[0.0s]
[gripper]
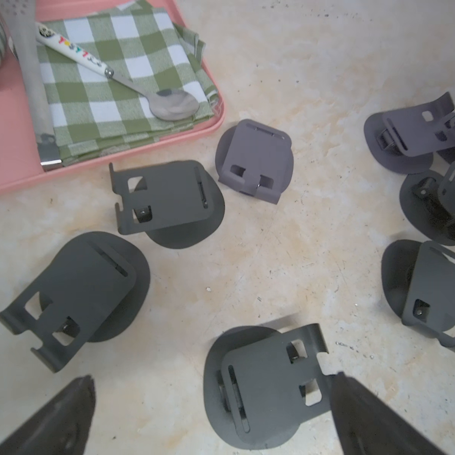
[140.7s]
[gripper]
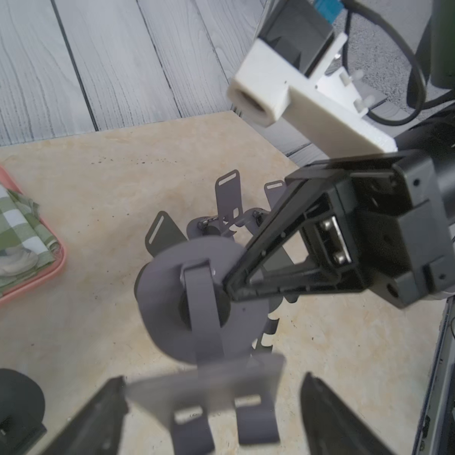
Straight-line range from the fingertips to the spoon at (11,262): thirty centimetres.
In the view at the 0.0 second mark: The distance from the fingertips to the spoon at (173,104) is twenty-three centimetres.
